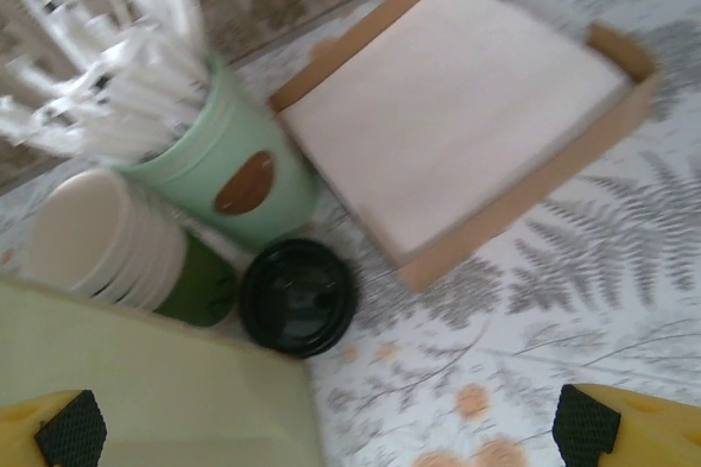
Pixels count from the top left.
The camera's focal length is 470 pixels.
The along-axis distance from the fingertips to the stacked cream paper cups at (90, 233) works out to 0.19 m.
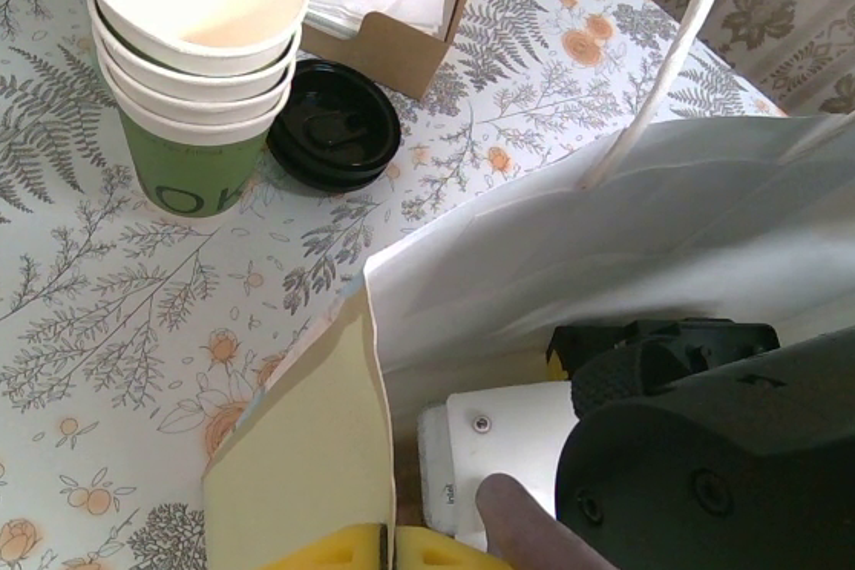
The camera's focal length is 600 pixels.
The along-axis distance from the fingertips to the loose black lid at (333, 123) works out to 0.36 m.
